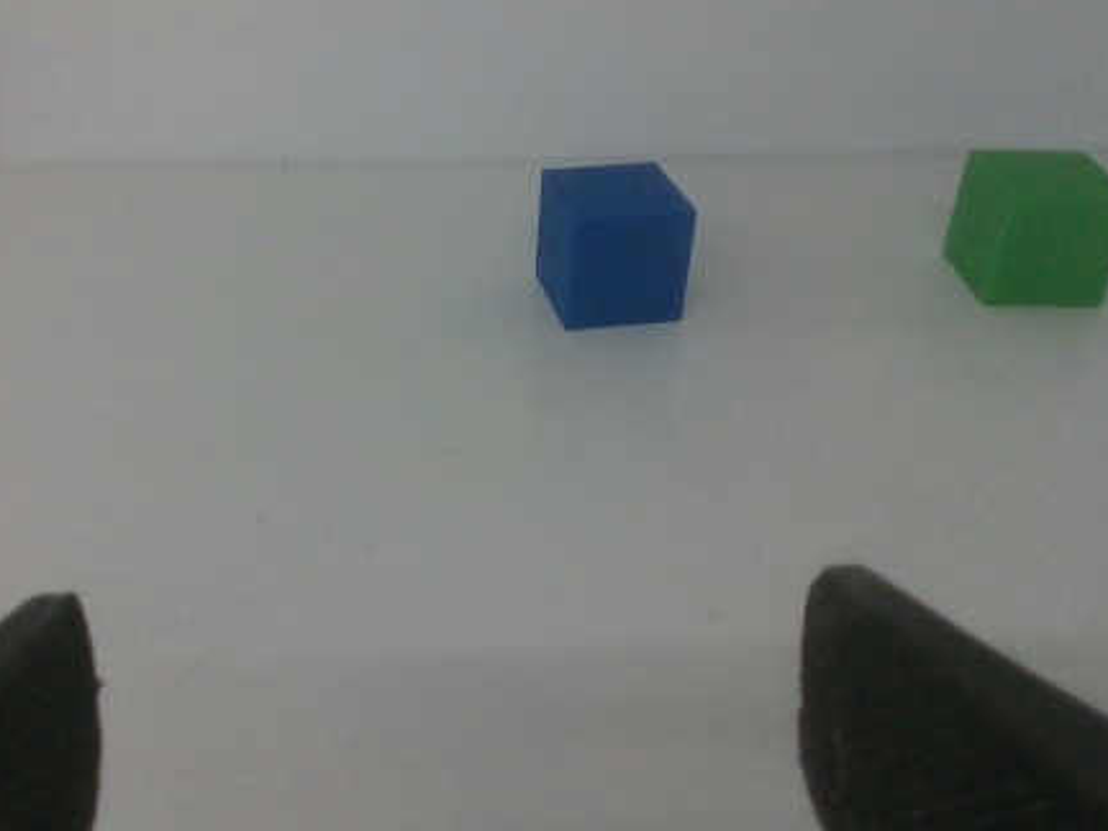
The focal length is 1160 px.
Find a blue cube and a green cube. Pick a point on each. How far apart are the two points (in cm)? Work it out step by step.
Blue cube: pixel (616, 242), depth ~ 46.2 cm
Green cube: pixel (1042, 226), depth ~ 47.6 cm
Difference in the image plane ~ 17.5 cm
Depth difference = 47.6 - 46.2 = 1.4 cm
Distance = sqrt(difference in the image plane**2 + depth difference**2) = sqrt(17.5**2 + 1.4**2) = 17.6 cm
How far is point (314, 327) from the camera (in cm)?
48.5
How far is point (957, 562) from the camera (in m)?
0.36
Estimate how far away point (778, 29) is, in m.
0.60
